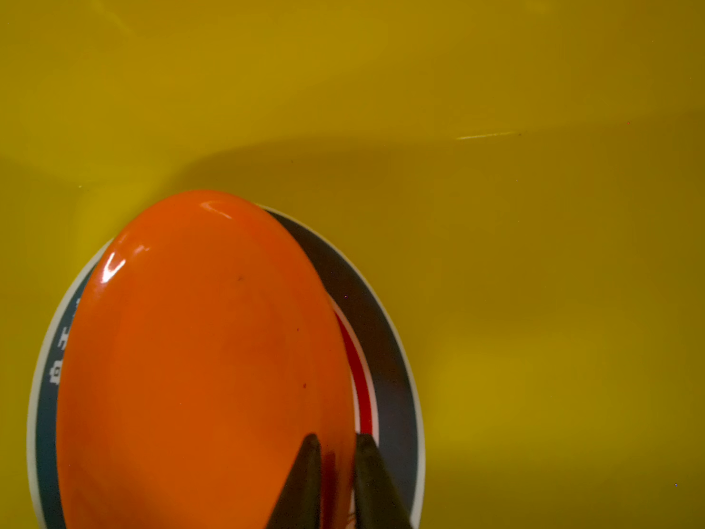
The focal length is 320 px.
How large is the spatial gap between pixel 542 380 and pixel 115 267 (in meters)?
0.18

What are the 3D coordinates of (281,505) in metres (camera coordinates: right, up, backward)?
(-0.015, -0.046, -0.063)

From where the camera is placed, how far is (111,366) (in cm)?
13.3

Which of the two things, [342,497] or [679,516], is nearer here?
[342,497]

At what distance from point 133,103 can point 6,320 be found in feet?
0.39

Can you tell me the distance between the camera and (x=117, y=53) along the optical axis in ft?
0.29

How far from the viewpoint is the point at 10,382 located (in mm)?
139

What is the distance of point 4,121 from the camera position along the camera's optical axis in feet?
0.37

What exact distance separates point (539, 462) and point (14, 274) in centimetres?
24.1

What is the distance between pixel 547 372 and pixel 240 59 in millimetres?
148

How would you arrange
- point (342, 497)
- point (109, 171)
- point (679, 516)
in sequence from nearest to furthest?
point (342, 497), point (679, 516), point (109, 171)

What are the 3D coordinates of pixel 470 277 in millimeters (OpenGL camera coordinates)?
(48, -5, -135)

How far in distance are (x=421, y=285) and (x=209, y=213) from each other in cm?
9.0

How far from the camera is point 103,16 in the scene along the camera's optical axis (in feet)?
0.26

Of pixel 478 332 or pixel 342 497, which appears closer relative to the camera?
pixel 342 497

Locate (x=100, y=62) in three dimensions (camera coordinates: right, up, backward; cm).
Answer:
(-7.5, 5.6, -9.1)

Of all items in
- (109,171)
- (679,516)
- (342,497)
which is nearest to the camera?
(342,497)

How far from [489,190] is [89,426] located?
0.637 ft

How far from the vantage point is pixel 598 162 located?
0.13m

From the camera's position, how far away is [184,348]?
0.13 meters

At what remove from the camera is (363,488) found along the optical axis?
0.07 meters

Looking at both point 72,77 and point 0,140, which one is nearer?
point 72,77

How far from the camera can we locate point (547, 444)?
126 millimetres
